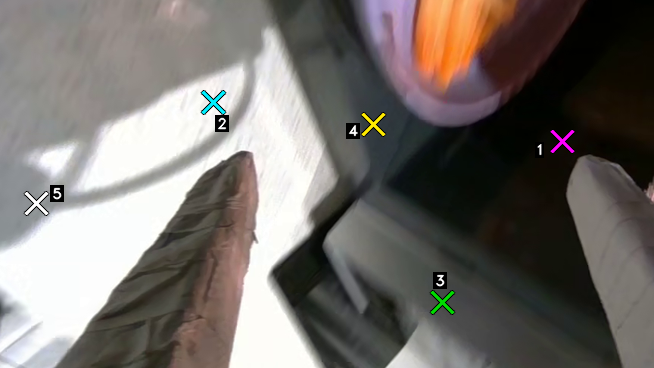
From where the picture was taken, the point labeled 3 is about 26.4 centimetres away.
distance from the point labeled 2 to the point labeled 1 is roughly 18.1 centimetres
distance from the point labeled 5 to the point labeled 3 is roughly 19.6 centimetres
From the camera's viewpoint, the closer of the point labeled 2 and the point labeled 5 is the point labeled 5.
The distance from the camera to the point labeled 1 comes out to 25.7 centimetres.
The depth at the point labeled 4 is 23.9 centimetres.
